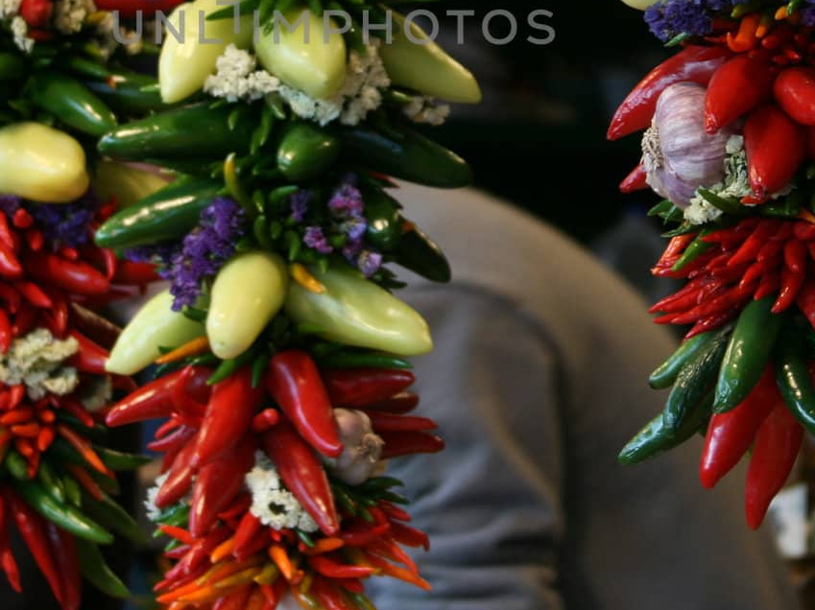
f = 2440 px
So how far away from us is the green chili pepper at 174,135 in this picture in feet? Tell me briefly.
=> Roughly 4.3 ft.
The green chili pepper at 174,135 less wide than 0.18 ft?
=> Yes
